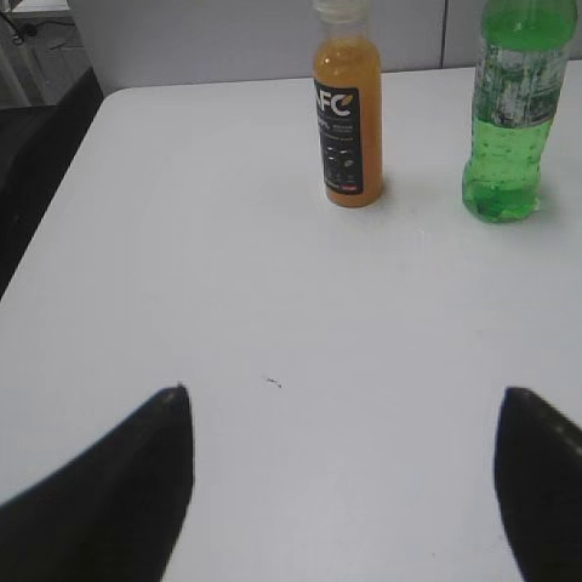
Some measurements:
camera view, up or down, to get the fingers pointed at the sprite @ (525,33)
Move up in the image.
The sprite, left of the hand or right of it?
The sprite? right.
i need the depth for the sprite
Measure in cm.
It's roughly 37.4 cm from the lens.
